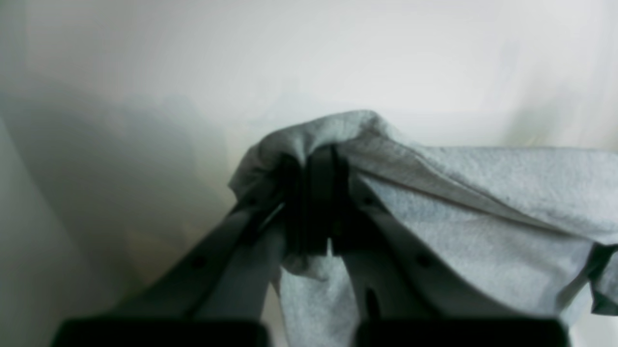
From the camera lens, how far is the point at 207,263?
63 millimetres

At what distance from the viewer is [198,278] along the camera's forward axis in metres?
0.058

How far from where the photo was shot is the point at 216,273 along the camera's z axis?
0.196 ft

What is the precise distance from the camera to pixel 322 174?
9.8 cm

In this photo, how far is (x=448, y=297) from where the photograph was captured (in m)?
0.053

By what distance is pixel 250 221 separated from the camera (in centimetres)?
7.8

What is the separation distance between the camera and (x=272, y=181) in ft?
0.327

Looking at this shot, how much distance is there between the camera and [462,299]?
53mm
